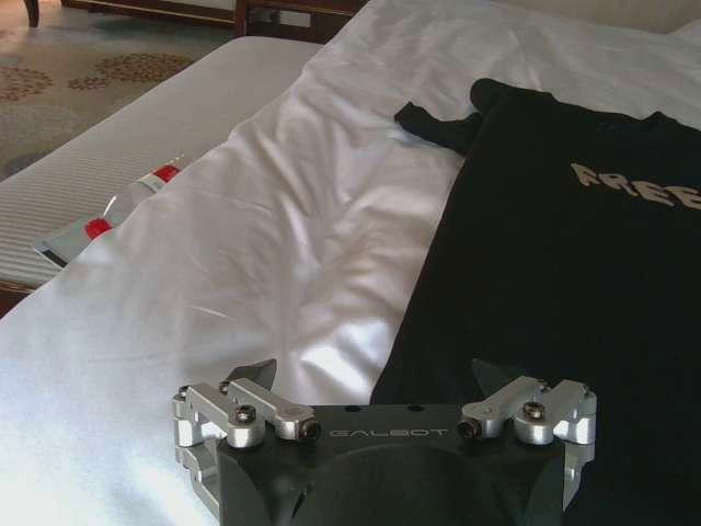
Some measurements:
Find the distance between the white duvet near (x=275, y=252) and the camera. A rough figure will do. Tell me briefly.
343mm, roughly.
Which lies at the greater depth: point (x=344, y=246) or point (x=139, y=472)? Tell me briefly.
Point (x=344, y=246) is deeper.
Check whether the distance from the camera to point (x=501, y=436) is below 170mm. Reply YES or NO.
YES
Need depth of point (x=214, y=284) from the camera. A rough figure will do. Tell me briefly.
292mm, roughly.
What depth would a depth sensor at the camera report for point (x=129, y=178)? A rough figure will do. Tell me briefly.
Roughly 738mm.
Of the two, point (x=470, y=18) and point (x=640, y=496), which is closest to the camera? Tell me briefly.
Point (x=640, y=496) is nearer the lens.
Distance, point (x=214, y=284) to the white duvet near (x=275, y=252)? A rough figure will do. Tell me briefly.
I get 65mm.
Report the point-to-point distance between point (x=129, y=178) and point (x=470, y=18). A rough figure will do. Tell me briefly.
Around 986mm, point to point.
